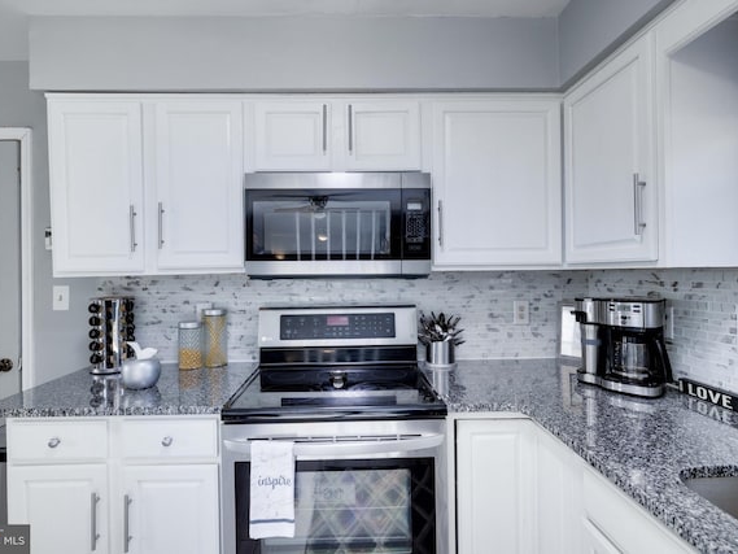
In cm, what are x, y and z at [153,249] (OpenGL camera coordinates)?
(-92, 12, -182)

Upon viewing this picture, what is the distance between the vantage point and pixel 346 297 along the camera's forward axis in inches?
85.4

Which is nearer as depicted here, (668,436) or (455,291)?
(668,436)

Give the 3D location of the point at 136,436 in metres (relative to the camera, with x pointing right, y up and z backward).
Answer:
(-0.80, -0.55, -1.47)

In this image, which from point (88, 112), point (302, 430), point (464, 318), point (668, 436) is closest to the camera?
point (668, 436)

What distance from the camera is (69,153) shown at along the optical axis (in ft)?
5.85

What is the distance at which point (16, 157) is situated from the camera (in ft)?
6.94

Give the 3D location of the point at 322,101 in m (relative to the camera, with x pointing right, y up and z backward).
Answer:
(-0.20, 0.75, -1.86)

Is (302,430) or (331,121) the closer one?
(302,430)

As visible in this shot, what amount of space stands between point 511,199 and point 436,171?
13.7 inches

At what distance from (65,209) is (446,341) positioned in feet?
5.78

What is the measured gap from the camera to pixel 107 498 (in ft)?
4.83

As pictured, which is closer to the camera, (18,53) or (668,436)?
(668,436)

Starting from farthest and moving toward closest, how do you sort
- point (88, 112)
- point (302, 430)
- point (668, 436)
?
point (88, 112)
point (302, 430)
point (668, 436)

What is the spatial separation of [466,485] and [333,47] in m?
1.78

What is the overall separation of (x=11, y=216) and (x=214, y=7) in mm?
1460

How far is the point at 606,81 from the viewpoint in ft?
5.15

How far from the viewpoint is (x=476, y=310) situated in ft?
7.24

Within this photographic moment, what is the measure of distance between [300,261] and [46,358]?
1449 mm

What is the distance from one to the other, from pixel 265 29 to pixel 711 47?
1.57 metres

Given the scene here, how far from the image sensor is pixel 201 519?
4.80 ft

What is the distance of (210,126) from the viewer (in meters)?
1.83

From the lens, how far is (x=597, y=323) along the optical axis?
5.35 ft
